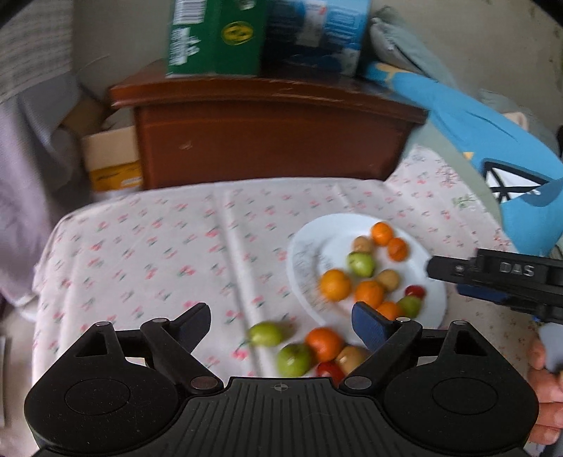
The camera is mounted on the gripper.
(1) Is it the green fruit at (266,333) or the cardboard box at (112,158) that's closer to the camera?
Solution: the green fruit
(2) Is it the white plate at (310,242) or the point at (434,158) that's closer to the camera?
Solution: the white plate at (310,242)
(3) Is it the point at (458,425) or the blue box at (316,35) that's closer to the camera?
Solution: the point at (458,425)
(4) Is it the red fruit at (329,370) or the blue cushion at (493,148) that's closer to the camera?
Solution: the red fruit
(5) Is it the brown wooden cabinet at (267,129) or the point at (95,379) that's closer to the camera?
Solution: the point at (95,379)
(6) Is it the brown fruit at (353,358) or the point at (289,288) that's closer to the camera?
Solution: the brown fruit at (353,358)
